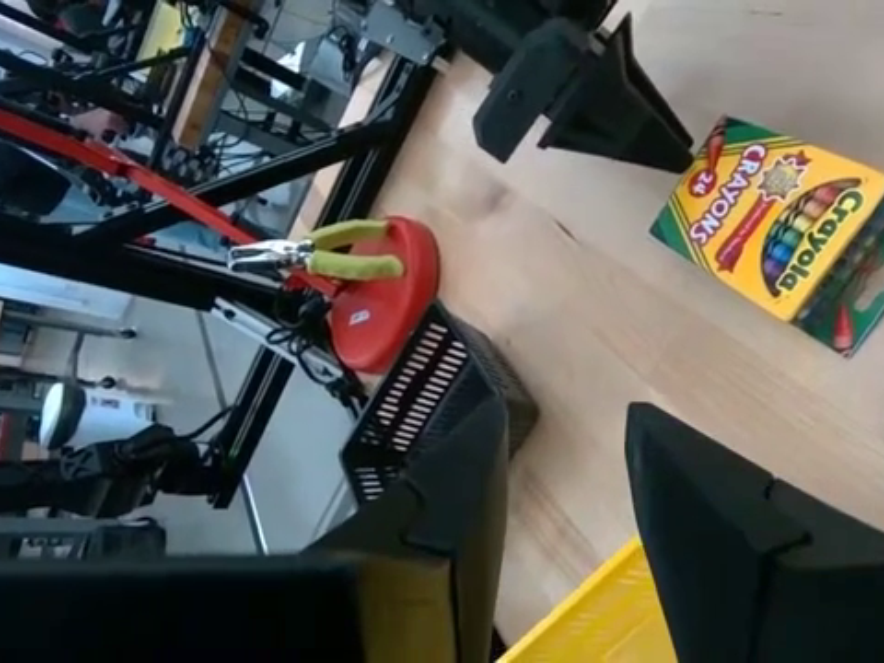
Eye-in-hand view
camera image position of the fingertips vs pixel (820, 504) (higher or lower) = higher
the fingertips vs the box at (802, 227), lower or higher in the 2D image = lower
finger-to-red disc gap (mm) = 438
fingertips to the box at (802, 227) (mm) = 199
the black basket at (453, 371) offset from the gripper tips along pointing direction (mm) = 311
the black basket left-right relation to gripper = left
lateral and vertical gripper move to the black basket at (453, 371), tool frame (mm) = left by 60, down by 130
